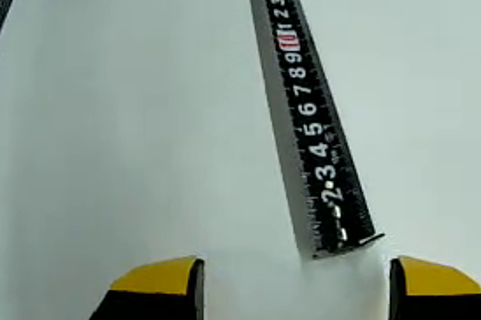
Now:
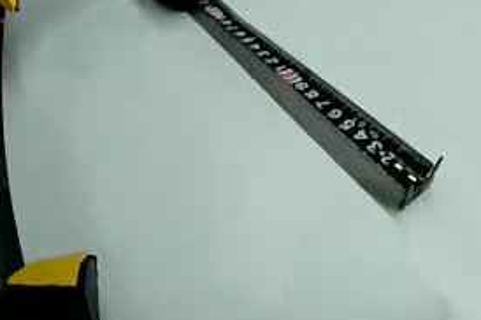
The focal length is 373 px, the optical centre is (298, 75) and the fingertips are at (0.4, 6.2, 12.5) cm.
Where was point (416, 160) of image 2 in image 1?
[359, 214]
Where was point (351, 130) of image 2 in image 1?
[312, 139]
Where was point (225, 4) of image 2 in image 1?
out of view
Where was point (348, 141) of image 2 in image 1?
[296, 152]
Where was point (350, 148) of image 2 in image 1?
[294, 162]
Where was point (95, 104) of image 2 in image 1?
out of view
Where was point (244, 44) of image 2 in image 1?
out of view
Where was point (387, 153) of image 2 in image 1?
[334, 188]
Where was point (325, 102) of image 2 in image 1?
[305, 90]
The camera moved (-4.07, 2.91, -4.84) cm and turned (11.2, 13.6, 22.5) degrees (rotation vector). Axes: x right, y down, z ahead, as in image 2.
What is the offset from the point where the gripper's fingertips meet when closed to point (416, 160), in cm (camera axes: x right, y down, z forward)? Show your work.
Match in image 1: (359, 214)
Lens distortion: small
With the camera's turn undone = (359, 214) rotated by (-11.2, -13.6, -22.5) degrees = (340, 278)
Parallax in y = 278 - 160 = 118 px
Pixels from centre = 278 - 75 = 203 px
Depth = (focal length * move down - pixels from centre * move ahead) / parallax = (373 * 2.91 - 203 * (-4.84)) / 118 = (1085.43 - (-982.52)) / 118 = 2067.95 / 118 = 17.5 cm
Right of the camera ≈ 5.8 cm
Down from the camera ≈ 4.2 cm
From the fingertips = (right, down, depth) - fingertips = (5.8, 4.2, 17.5) - (0.4, 6.2, 12.5) = (5.4, -2.0, 5.0) cm
If I closed now, would that point be between the fingertips? no
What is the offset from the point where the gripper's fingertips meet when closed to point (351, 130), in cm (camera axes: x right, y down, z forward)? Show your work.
Match in image 1: (312, 139)
Lens distortion: small
With the camera's turn undone = (312, 139) rotated by (-11.2, -13.6, -22.5) degrees = (263, 224)
Parallax in y = 224 - 130 = 94 px
Pixels from centre = 224 - 75 = 149 px
Depth = (focal length * move down - pixels from centre * move ahead) / parallax = (373 * 2.91 - 149 * (-4.84)) / 94 = (1085.43 - (-721.16)) / 94 = 1806.59 / 94 = 19.2 cm
Right of the camera = (x - centre x) * depth / focal length = (351 - 298) * 19.2 / 373 = 2.7 cm
Down from the camera = (y - centre y) * depth / focal length = (130 - 75) * 19.2 / 373 = 2.8 cm
From the fingertips = (right, down, depth) - fingertips = (2.7, 2.8, 19.2) - (0.4, 6.2, 12.5) = (2.3, -3.4, 6.7) cm
If I closed now, would that point be between the fingertips? no
